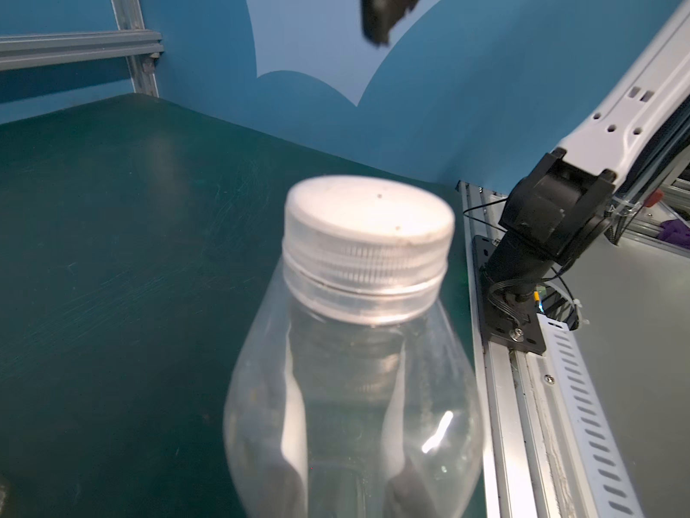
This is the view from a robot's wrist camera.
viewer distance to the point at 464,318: 0.320 metres.
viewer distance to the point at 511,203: 0.297 metres.
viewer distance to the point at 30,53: 0.431 metres.
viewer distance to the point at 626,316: 0.384 metres.
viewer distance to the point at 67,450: 0.170 metres.
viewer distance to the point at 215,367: 0.225 metres.
